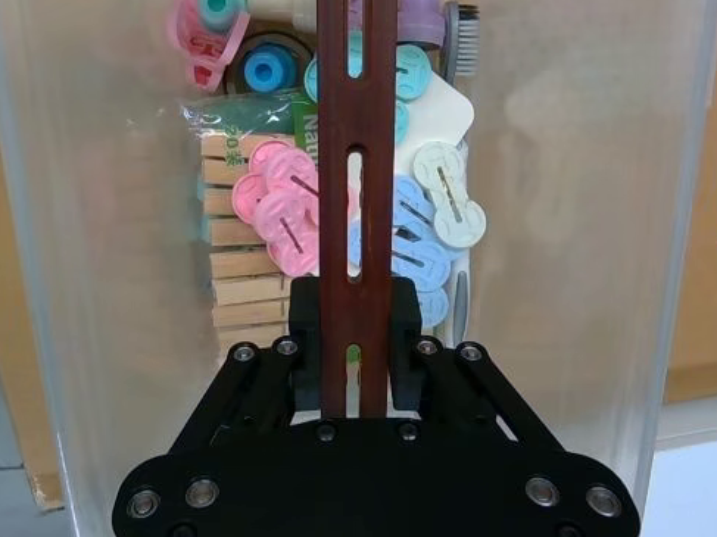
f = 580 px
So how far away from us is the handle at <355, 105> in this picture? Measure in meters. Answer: 0.145 meters
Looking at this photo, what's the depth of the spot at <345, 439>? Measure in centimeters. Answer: 12.4 centimeters
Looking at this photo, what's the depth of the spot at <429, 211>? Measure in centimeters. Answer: 27.3 centimeters
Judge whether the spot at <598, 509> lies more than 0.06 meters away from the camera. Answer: yes
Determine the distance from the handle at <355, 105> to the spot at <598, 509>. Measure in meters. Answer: 0.102 meters
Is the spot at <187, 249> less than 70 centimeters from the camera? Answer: yes
